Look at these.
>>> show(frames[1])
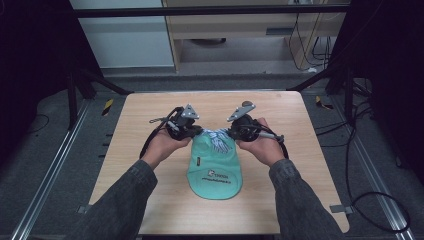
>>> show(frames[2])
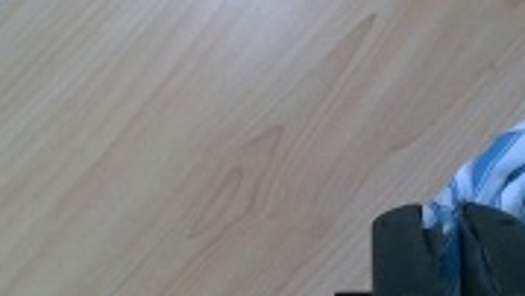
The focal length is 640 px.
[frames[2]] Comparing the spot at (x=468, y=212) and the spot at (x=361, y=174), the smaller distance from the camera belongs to the spot at (x=468, y=212).
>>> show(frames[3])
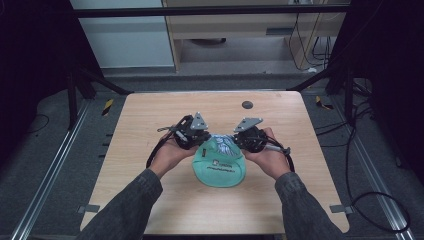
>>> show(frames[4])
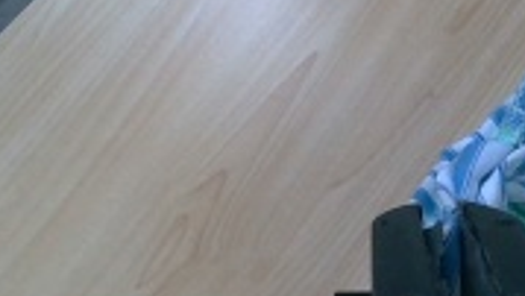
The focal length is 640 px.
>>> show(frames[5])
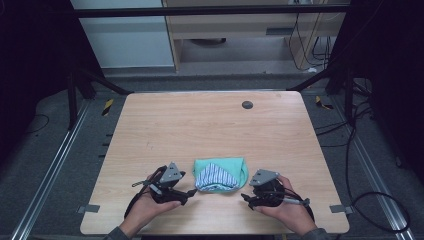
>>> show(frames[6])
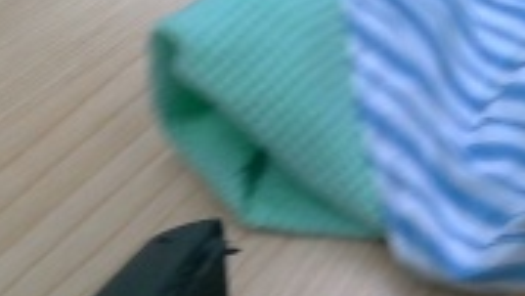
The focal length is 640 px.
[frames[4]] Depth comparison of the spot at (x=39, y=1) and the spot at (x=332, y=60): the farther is the spot at (x=39, y=1).
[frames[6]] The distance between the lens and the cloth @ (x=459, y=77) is 156 millimeters.
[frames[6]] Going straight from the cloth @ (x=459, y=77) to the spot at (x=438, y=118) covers 15 millimeters.
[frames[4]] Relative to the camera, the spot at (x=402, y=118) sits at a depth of 265 millimeters.
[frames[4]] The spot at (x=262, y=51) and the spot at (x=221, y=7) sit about 42 millimeters from each other.
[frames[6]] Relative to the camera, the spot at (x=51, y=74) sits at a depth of 200 millimeters.
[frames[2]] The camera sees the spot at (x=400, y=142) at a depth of 259 millimeters.
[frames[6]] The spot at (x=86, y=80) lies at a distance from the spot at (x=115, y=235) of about 54 millimeters.
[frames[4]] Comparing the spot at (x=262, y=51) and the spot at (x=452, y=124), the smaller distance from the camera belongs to the spot at (x=452, y=124).
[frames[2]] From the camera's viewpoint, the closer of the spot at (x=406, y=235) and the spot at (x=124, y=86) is the spot at (x=406, y=235).
